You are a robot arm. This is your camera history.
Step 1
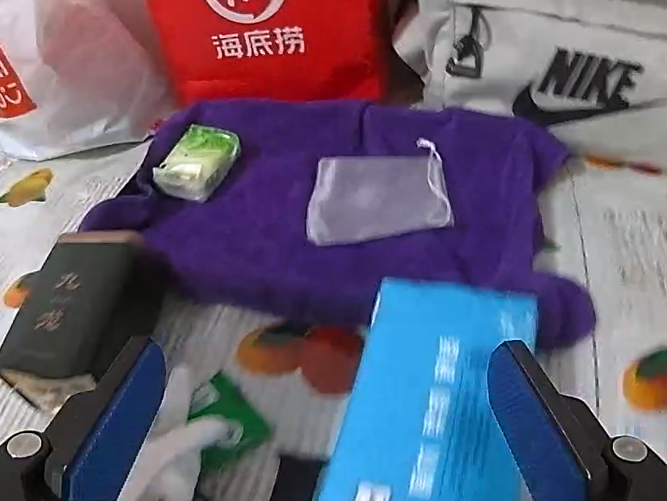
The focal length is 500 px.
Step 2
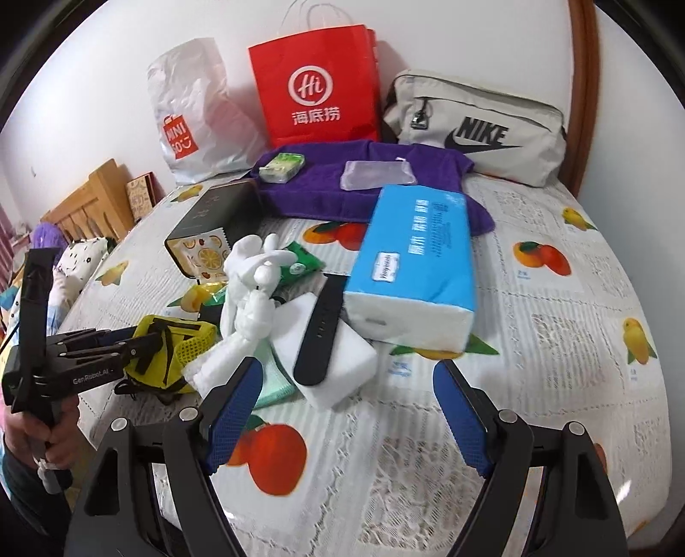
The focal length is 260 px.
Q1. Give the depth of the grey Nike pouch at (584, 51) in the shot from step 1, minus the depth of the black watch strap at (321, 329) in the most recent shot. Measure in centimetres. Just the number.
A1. 18.9

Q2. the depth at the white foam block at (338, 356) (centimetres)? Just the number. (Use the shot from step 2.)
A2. 15.8

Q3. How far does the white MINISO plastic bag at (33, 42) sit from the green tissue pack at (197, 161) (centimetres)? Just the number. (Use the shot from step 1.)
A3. 20.9

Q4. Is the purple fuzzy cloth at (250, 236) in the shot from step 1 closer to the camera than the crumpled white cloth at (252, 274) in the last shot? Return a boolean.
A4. false

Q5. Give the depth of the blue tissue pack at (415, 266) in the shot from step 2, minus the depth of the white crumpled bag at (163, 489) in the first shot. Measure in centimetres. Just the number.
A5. -3.4

